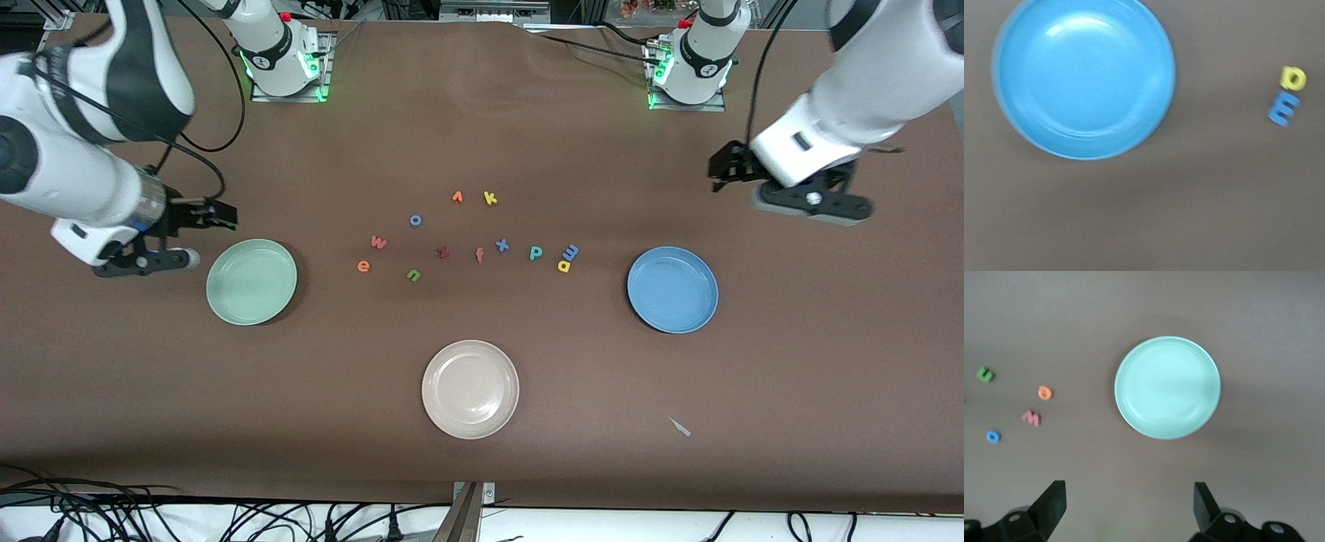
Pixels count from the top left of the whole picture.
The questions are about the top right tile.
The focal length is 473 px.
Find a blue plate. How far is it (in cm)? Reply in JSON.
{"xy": [1085, 70], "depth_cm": 53.6}
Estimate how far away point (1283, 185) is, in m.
0.570
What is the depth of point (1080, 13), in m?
0.524
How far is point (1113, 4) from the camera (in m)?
0.518
